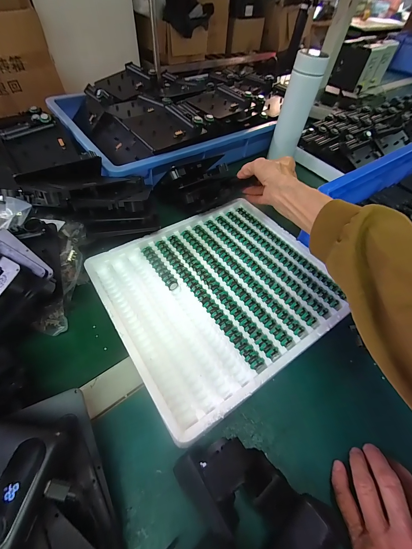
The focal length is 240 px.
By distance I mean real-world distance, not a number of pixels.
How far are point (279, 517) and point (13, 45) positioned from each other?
2.04m

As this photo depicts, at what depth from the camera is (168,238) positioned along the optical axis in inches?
16.40

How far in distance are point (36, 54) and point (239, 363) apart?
1.95 meters

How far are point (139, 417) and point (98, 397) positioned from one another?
52 millimetres

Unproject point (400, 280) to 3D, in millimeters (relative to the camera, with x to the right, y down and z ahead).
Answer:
(174, 5, 215)

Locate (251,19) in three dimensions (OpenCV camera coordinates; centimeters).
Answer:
(38.3, -215.3, 203.5)

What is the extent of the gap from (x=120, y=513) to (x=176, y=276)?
26.5 centimetres

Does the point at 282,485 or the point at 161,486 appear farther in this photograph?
the point at 161,486

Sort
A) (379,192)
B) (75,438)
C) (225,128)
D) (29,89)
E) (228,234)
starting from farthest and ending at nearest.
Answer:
(29,89) → (225,128) → (379,192) → (228,234) → (75,438)

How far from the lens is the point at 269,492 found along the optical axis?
22.3cm

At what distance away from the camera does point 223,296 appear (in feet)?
1.14

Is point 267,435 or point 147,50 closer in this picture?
point 267,435

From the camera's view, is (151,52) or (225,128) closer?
(225,128)

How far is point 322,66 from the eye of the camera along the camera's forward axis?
47.4cm

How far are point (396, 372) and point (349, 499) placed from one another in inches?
5.15

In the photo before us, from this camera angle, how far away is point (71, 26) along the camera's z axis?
136.8 cm

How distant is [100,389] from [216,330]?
15.5 cm

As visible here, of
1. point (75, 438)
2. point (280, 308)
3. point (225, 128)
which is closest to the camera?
point (75, 438)

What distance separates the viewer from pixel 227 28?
1.97 meters

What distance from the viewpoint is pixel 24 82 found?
4.289 feet

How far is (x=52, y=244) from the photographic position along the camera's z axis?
1.100 feet

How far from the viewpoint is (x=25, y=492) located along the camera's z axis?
0.520ft

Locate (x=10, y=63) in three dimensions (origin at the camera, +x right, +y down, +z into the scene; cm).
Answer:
(-100.2, -107.9, 123.1)
